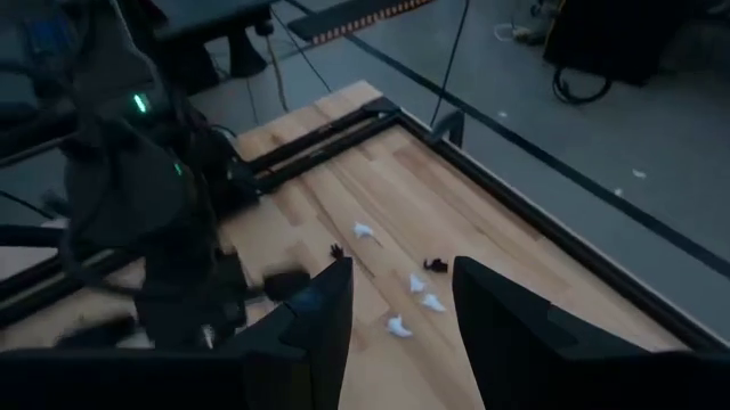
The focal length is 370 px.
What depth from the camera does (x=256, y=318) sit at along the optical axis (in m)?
0.501

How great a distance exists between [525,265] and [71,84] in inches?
21.52

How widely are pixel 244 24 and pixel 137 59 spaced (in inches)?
26.73

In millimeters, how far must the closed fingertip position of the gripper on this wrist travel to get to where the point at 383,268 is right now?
438

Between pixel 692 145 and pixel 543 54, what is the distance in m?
1.089

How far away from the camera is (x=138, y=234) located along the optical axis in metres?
0.223

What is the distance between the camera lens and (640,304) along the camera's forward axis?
469 millimetres

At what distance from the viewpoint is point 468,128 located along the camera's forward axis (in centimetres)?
208.0

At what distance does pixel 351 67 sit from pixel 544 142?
1396mm

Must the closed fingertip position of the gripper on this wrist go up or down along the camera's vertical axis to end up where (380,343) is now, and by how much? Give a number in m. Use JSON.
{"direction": "down", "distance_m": 0.155}

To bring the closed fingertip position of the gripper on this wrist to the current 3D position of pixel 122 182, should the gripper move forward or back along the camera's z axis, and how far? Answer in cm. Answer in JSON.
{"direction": "forward", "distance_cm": 11.7}

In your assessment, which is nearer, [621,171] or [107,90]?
[107,90]

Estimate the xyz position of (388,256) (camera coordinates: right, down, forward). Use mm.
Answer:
(31, 75, 553)

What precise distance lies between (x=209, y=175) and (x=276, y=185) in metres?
0.113

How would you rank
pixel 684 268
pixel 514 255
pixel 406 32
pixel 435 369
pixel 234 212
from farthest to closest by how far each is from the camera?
1. pixel 406 32
2. pixel 684 268
3. pixel 234 212
4. pixel 514 255
5. pixel 435 369

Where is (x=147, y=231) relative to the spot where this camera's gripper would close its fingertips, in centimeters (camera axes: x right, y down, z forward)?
(-14.4, -0.3, 11.5)

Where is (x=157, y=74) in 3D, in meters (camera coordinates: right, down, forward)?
(-0.173, -0.109, 0.304)

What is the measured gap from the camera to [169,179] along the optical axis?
0.759 ft

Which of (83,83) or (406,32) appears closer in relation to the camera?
(83,83)

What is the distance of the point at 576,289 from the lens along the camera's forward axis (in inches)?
19.56

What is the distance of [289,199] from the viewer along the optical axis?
644mm

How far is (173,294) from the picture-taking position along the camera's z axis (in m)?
0.267

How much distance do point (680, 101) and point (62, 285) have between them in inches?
109.65

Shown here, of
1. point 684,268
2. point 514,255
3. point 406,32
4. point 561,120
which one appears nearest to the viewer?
point 514,255

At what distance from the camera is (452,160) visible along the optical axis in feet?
2.193

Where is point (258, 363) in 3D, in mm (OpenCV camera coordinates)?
(-11, 16, 38)

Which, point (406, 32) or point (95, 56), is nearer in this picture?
point (95, 56)
